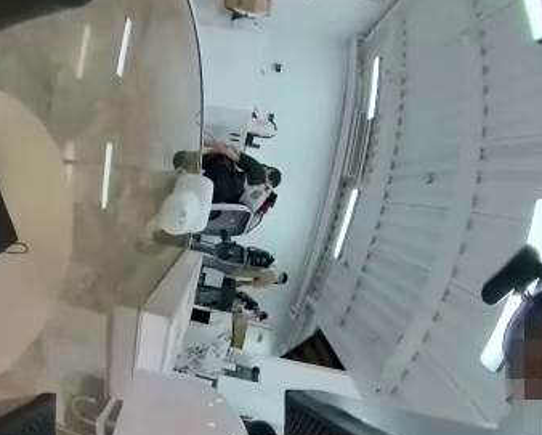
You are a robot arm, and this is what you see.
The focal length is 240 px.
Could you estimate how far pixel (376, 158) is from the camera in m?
4.87 m
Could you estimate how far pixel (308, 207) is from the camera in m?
5.41 m
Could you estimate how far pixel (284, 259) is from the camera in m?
5.34 m
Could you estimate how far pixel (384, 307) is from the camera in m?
3.52 m
